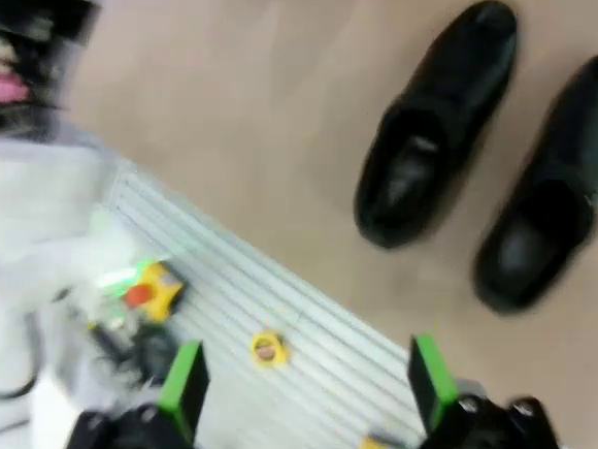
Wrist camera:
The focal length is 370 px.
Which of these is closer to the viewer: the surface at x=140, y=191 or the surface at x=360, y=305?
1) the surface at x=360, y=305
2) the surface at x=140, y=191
1
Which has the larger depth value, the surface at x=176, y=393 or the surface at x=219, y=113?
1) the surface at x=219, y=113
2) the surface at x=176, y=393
1
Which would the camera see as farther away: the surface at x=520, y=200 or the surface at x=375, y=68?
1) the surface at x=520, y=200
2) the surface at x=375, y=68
2
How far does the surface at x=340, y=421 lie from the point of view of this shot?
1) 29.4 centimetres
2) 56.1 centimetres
2
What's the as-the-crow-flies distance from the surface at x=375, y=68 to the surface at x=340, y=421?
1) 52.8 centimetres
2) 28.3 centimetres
1
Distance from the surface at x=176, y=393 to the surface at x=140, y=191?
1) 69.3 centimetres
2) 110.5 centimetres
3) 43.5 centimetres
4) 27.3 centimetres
1
